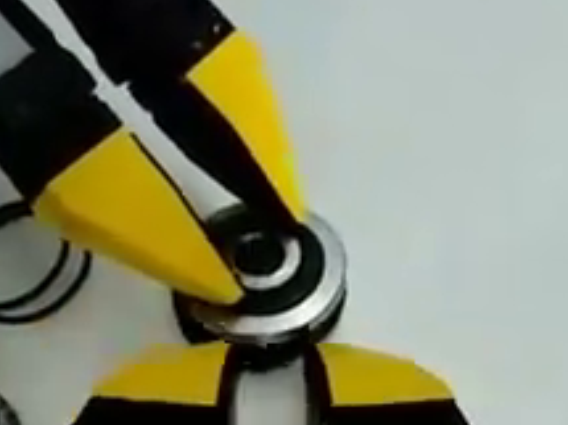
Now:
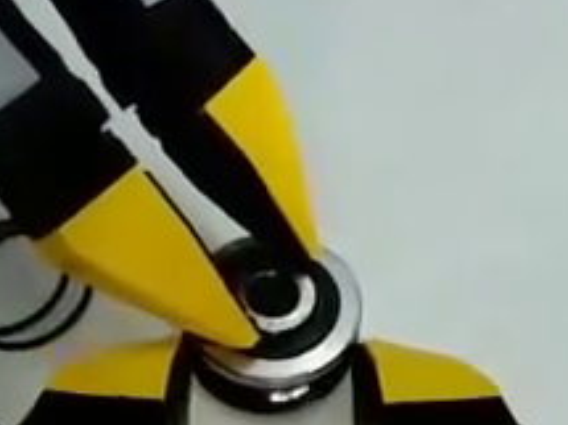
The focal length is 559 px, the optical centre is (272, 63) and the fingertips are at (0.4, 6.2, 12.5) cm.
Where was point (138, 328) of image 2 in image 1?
[138, 295]
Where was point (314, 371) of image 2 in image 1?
[298, 328]
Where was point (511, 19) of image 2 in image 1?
out of view
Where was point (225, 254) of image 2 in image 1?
[215, 221]
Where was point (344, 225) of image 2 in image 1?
[330, 195]
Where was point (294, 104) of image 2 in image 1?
[279, 80]
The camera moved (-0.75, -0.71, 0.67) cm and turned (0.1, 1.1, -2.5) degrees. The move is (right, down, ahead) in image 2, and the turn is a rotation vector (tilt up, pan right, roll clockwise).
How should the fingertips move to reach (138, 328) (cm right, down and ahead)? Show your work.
Same point in image 1: (138, 295)
Lens distortion: too large to triangulate
Depth by eye ~ 13.2 cm
Right of the camera ~ -3.5 cm
Down from the camera ~ 6.9 cm
Offset = (right, down, depth) - fingertips = (-3.5, 6.9, 13.2) - (0.4, 6.2, 12.5) = (-3.9, 0.7, 0.7) cm
Between the fingers? maybe
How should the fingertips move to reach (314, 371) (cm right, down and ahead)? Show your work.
Same point in image 1: (298, 328)
Lens distortion: too large to triangulate
Depth by eye ~ 10.8 cm
Right of the camera ~ 0.9 cm
Down from the camera ~ 6.7 cm
Offset = (right, down, depth) - fingertips = (0.9, 6.7, 10.8) - (0.4, 6.2, 12.5) = (0.5, 0.5, -1.7) cm
Between the fingers? yes
